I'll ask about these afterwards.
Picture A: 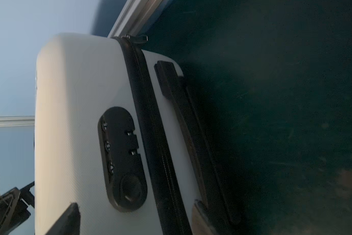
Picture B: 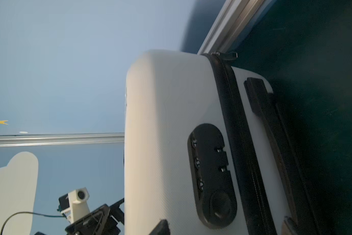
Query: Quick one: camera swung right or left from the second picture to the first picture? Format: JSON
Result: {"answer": "right"}
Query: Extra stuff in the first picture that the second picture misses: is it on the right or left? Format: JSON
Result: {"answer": "right"}
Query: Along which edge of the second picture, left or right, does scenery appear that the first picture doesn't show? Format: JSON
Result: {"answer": "left"}
